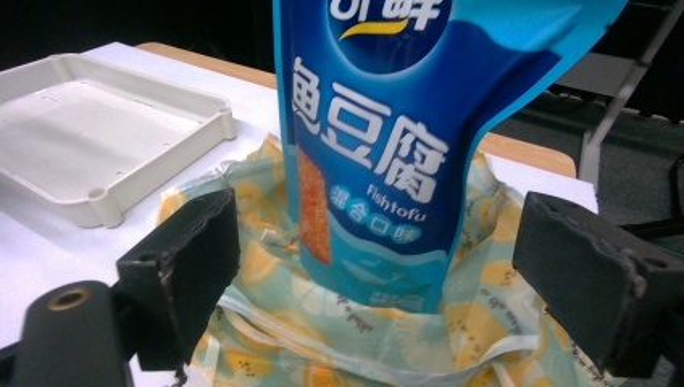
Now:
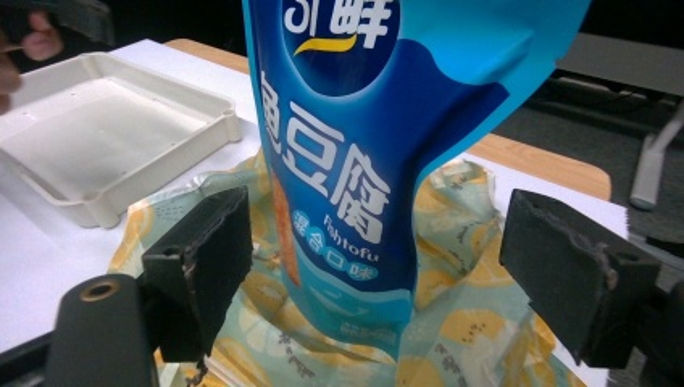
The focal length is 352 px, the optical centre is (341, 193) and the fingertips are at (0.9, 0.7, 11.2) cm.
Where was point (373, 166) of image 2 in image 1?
[430, 129]
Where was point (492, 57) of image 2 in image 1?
[545, 28]
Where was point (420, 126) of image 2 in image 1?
[476, 91]
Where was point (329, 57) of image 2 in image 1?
[379, 39]
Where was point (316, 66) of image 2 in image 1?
[364, 49]
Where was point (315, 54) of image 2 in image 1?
[364, 37]
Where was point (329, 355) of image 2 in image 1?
[386, 309]
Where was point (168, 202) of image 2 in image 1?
[197, 188]
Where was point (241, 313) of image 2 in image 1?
[293, 282]
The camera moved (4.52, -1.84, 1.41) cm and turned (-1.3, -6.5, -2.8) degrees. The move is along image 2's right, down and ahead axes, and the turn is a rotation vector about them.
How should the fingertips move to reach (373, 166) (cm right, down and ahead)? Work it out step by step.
Same point in image 1: (430, 129)
Lens distortion: small
With the camera's turn undone = (430, 129) rotated by (1.3, 6.5, 2.8) degrees = (478, 124)
Parallax in x = 478 − 373 = 105 px
Pixels from centre = 478 − 341 = 137 px
Depth = (focal length × move right − pixels from centre × move ahead) ÷ parallax = (352 × 4.52 − 137 × 1.41) ÷ 105 = (1591.04 − 193.17) ÷ 105 = 1397.87 ÷ 105 = 13.3 cm
Right of the camera = (x − centre x) × depth ÷ focal length = (373 − 341) × 13.3 ÷ 352 = 1.2 cm
Down from the camera = (y − centre y) × depth ÷ focal length = (166 − 193) × 13.3 ÷ 352 = -1.0 cm
Offset = (right, down, depth) − fingertips = (1.2, -1.0, 13.3) − (0.9, 0.7, 11.2) = (0.3, -1.7, 2.1) cm
Would the fingertips close on that exact spot? no
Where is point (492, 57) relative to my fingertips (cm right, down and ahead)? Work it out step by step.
Same point in image 1: (545, 28)
Lens distortion: small
With the camera's turn undone = (545, 28) rotated by (1.3, 6.5, 2.8) degrees = (614, 17)
Parallax in x = 614 − 492 = 122 px
Pixels from centre = 614 − 341 = 273 px
Depth = (focal length × move right − pixels from centre × move ahead) ÷ parallax = (352 × 4.52 − 273 × 1.41) ÷ 122 = (1591.04 − 384.93) ÷ 122 = 1206.11 ÷ 122 = 9.9 cm
Right of the camera = (x − centre x) × depth ÷ focal length = (492 − 341) × 9.9 ÷ 352 = 4.2 cm
Down from the camera = (y − centre y) × depth ÷ focal length = (57 − 193) × 9.9 ÷ 352 = -3.8 cm
Offset = (right, down, depth) − fingertips = (4.2, -3.8, 9.9) − (0.9, 0.7, 11.2) = (3.3, -4.5, -1.3) cm
Would the fingertips close on that exact spot? no
